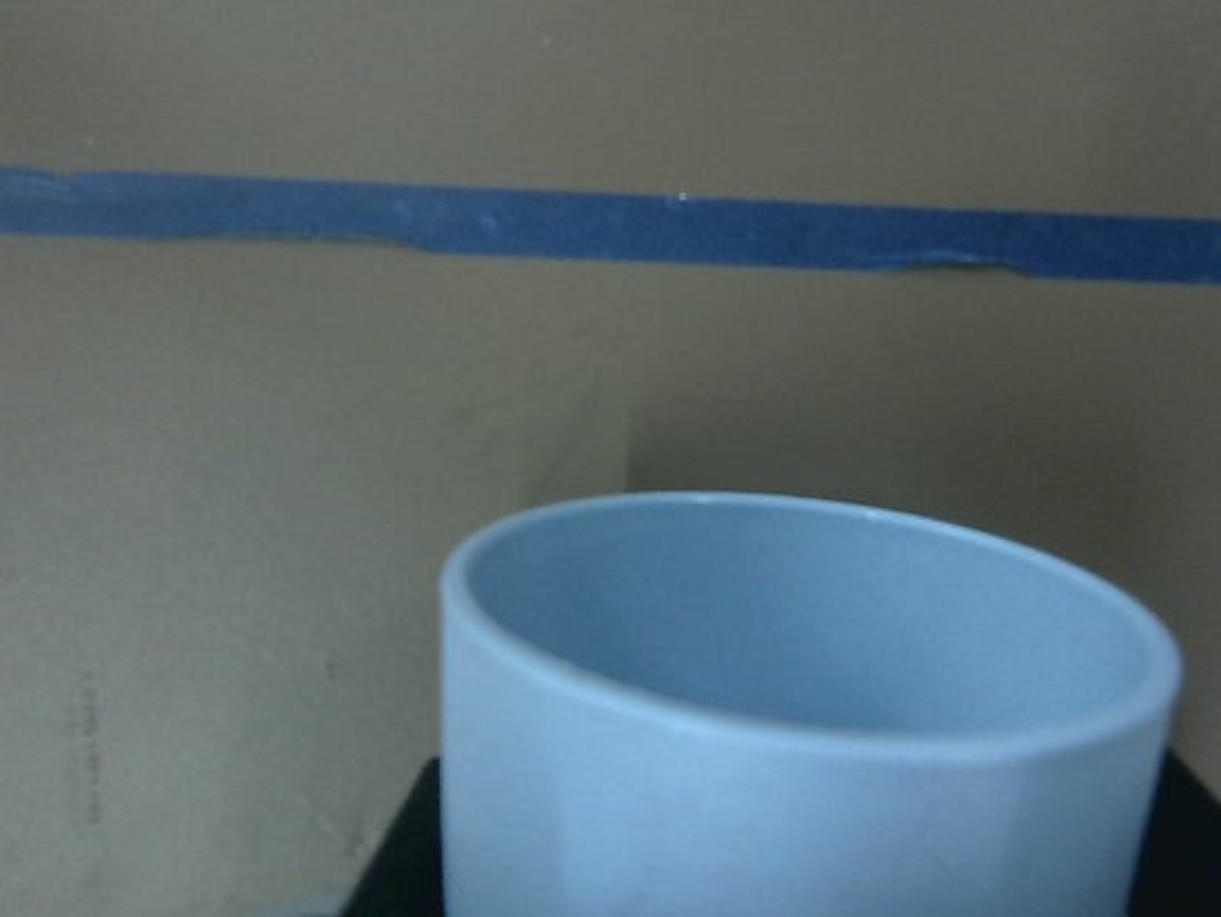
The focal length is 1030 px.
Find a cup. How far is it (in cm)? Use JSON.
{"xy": [718, 764], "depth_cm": 9.2}
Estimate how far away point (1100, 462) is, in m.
0.160
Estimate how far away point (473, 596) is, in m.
0.132
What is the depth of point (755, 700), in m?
0.141
